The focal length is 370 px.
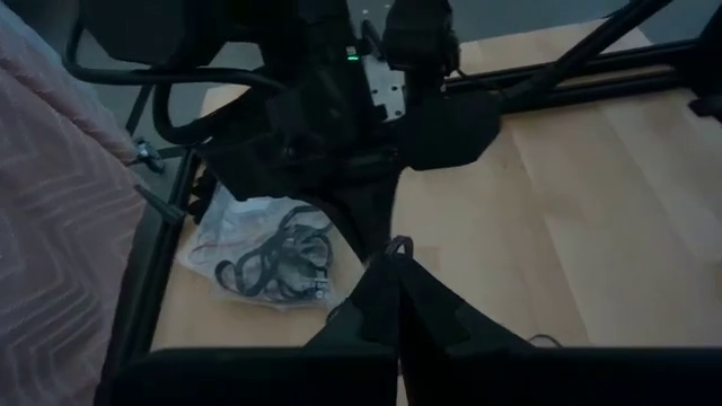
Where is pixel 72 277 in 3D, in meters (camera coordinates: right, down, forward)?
(-0.795, 0.197, 0.987)

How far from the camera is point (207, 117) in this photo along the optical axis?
0.185 m

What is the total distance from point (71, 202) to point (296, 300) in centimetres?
94.8

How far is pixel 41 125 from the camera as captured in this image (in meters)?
0.915

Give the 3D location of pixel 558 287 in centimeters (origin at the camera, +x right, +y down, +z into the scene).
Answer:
(20.6, 8.5, 38.1)

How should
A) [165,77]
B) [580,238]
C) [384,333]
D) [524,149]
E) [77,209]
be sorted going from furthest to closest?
[77,209], [524,149], [580,238], [165,77], [384,333]

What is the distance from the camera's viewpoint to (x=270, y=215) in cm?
45.5

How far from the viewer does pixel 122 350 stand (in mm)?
412

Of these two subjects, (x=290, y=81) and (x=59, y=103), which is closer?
(x=290, y=81)

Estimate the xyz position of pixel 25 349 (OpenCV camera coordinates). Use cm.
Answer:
(-80.0, 33.9, 85.7)

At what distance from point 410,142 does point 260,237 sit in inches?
12.16

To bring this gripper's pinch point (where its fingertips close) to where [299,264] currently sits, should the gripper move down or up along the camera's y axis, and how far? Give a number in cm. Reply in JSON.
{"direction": "down", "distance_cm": 4.7}

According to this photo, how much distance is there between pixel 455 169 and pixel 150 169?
1513 mm

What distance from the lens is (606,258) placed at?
38.9cm

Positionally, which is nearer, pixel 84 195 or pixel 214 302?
pixel 214 302

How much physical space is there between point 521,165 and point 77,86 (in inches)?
48.88

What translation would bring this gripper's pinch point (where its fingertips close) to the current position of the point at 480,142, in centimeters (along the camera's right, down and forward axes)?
(4.3, -4.8, 5.7)

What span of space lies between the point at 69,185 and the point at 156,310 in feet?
2.627

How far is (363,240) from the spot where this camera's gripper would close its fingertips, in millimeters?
134

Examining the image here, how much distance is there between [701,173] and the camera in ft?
1.395

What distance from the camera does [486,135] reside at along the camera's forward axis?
175 mm

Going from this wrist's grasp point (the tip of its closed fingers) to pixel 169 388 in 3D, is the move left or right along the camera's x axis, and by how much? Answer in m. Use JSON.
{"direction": "left", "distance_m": 0.029}

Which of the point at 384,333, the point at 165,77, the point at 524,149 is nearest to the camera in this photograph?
the point at 384,333

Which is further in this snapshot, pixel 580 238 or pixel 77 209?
pixel 77 209

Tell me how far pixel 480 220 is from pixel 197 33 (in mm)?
376

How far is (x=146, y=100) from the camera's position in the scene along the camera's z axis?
1977 millimetres

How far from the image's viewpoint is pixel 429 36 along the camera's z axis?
41.6 cm
